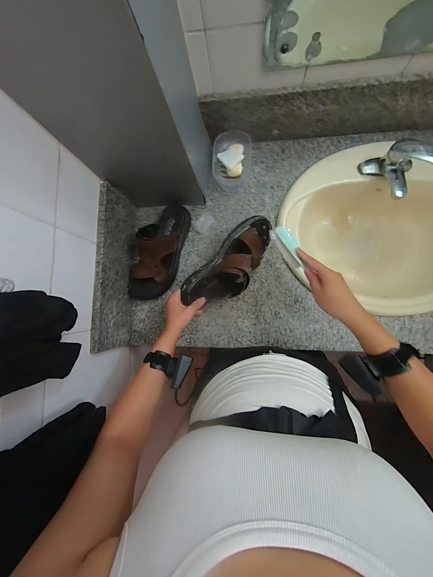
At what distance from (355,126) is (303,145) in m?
0.13

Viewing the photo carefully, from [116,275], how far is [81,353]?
0.20 meters

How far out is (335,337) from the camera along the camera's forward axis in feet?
1.92

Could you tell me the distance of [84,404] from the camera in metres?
0.42

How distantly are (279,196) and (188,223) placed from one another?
10.56 inches

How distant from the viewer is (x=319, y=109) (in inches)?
21.75

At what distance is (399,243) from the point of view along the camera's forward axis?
661mm

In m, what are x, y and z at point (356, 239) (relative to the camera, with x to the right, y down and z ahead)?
(0.430, -0.151, 0.699)

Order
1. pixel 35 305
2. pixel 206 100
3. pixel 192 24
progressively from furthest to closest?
pixel 206 100, pixel 192 24, pixel 35 305

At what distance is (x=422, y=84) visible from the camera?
485 mm

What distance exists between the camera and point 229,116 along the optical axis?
580mm

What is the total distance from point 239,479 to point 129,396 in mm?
273

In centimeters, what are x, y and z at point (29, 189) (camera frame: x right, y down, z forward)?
(-30.7, -16.3, 37.4)

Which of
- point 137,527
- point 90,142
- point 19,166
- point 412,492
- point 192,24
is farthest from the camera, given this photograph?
point 90,142

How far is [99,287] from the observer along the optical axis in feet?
1.71

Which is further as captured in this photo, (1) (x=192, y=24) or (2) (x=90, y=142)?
(2) (x=90, y=142)

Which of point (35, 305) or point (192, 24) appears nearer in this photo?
point (35, 305)

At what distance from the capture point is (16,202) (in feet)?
1.16

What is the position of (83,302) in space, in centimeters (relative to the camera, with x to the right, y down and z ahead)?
(-28.7, 3.1, 49.1)

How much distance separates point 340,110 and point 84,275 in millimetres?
713

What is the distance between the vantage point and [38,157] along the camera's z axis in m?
0.38

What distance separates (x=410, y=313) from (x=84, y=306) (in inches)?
30.32
